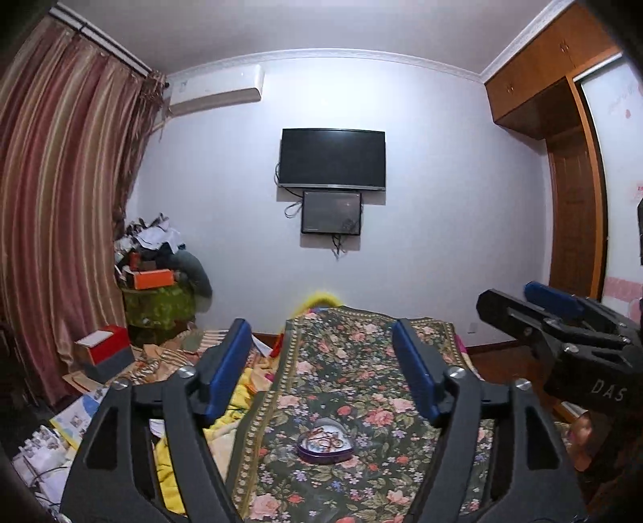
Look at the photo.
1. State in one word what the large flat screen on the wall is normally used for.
Watching
2. Is distance camera to the purple heart-shaped tin @ (325, 441) smaller than 70 cm? Yes or no?
Yes.
3. distance the cluttered green table @ (160, 297) and the TV @ (333, 159)
145 cm.
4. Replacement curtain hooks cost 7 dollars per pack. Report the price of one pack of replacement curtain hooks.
7 dollars
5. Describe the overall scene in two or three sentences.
A bedroom with pale walls has a bed with a dark floral cover in the middle and black-and-blue gripper jaws in the foreground. A screen and a smaller dark panel hang on the far wall, with striped curtains on the left and wooden cabinets on the right. Clothes, boxes and other items are piled up on the left side of the room.
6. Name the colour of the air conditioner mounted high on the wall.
White
7. What depth does the camera see the spot at pixel (221, 200) at?
168 cm.
